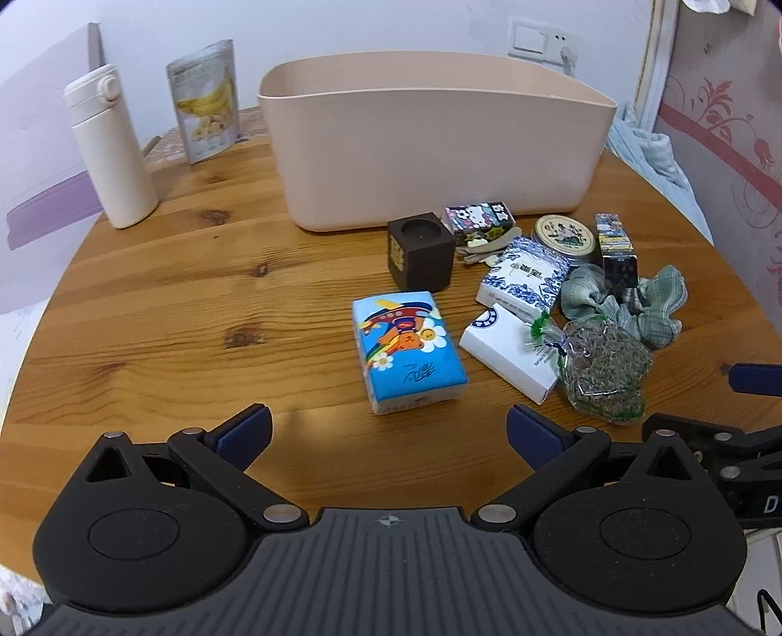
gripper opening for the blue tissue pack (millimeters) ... 50
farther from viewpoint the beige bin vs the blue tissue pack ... beige bin
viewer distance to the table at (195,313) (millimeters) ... 232
